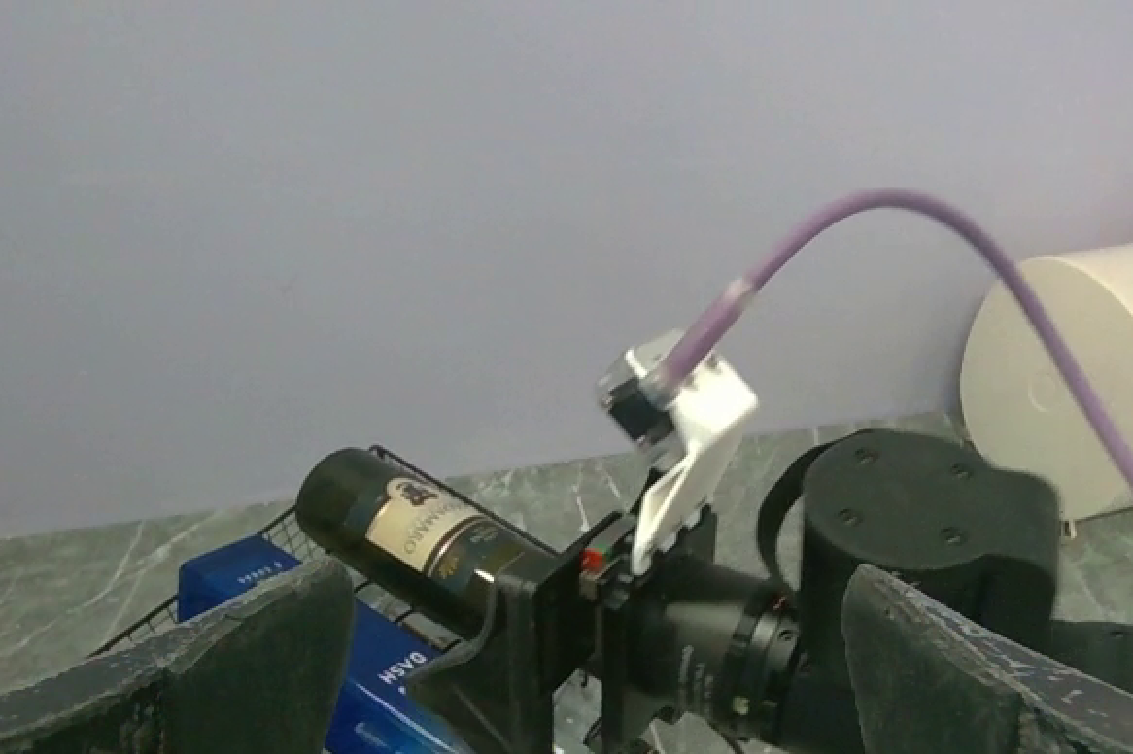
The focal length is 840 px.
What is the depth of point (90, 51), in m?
0.516
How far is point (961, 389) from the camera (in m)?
0.939
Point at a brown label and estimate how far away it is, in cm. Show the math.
Pixel: (424, 514)
Edges: (400, 558), (440, 489)
Size in the image = sqrt((440 - 400)^2 + (558 - 489)^2) = 80 px
True size: about 5.3 cm
Depth = focal length * true size / size in the image = 840 * 5.3 / 80 = 55.6 cm
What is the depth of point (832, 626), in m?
0.240
